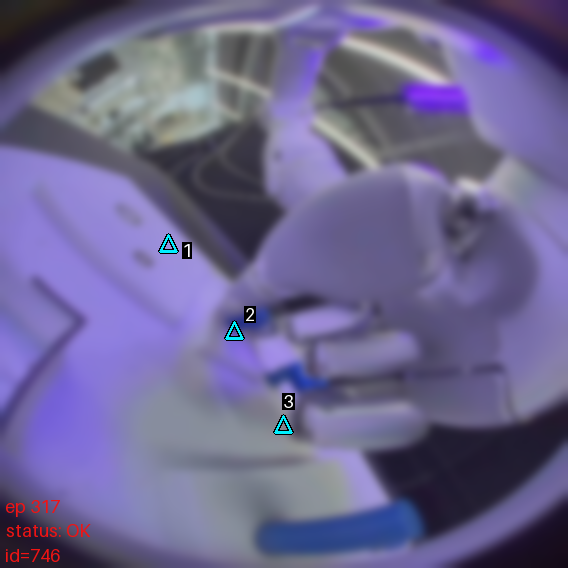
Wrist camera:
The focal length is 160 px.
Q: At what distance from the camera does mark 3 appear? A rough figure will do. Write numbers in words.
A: four inches
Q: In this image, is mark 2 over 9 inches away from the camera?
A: no
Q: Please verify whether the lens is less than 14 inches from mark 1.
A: yes
